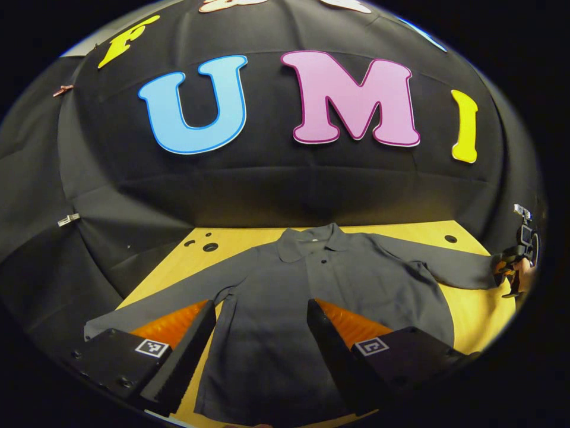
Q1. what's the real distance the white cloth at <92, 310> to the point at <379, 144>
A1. not in frame

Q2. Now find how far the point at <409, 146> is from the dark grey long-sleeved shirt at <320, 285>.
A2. 487mm

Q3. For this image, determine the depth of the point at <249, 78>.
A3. 353mm

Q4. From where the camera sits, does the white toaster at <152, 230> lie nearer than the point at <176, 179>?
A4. no white toaster visible

